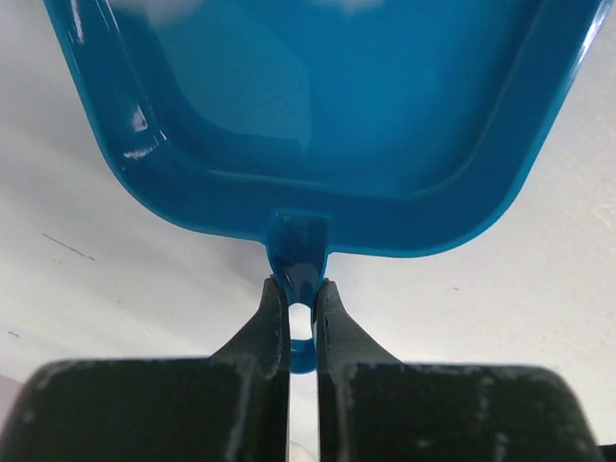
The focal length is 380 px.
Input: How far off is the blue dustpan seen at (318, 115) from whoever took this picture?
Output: about 112 millimetres
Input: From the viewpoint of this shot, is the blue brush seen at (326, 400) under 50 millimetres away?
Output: not found
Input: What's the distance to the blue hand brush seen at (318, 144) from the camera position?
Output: not in the image
